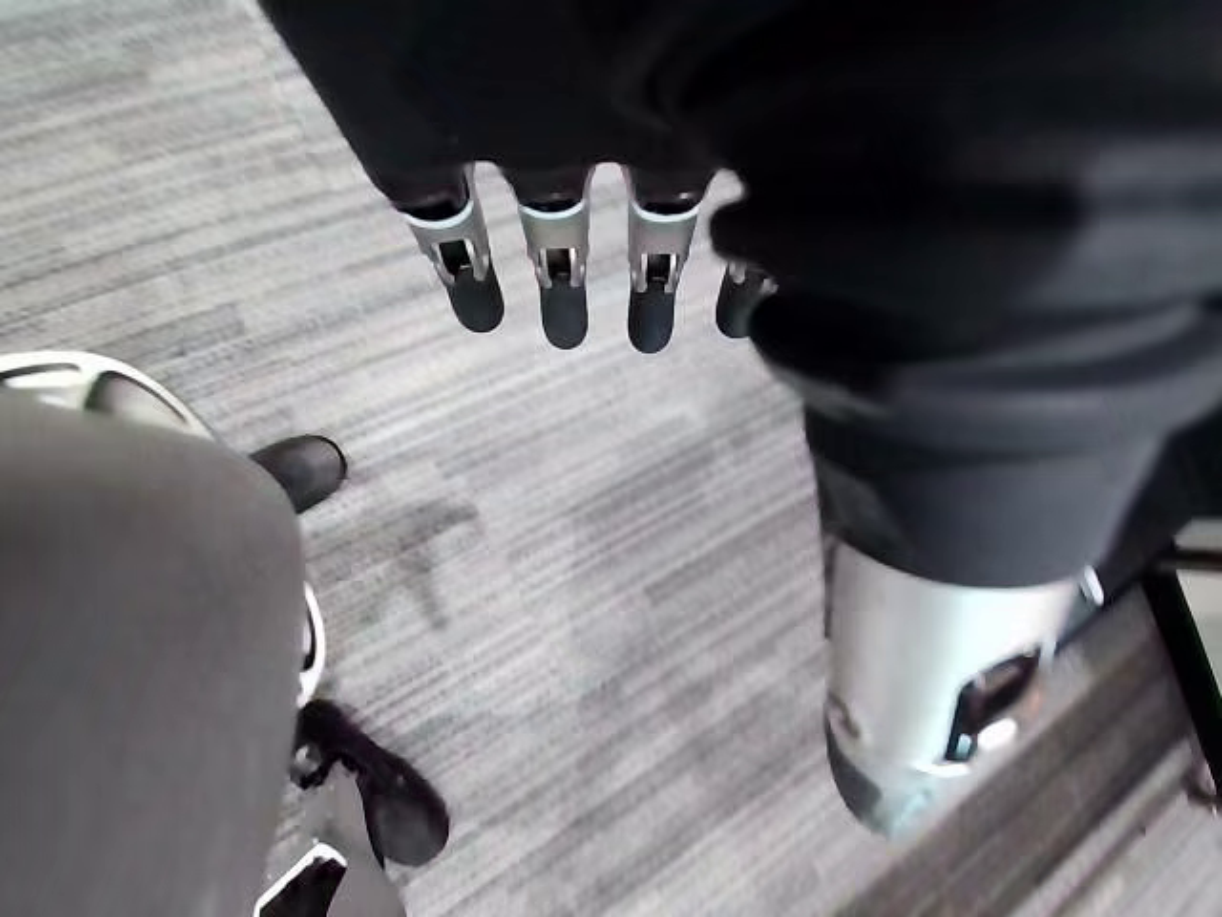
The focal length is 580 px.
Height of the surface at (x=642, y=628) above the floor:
0 centimeters.
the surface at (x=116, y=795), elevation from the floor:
46 centimeters.
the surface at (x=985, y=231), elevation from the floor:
56 centimeters.
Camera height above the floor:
60 centimeters.
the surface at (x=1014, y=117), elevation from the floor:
56 centimeters.
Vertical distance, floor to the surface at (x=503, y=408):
0 centimeters.
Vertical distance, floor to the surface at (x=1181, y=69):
57 centimeters.
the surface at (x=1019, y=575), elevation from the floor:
54 centimeters.
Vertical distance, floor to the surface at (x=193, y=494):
42 centimeters.
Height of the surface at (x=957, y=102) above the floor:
56 centimeters.
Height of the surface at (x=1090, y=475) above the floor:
55 centimeters.
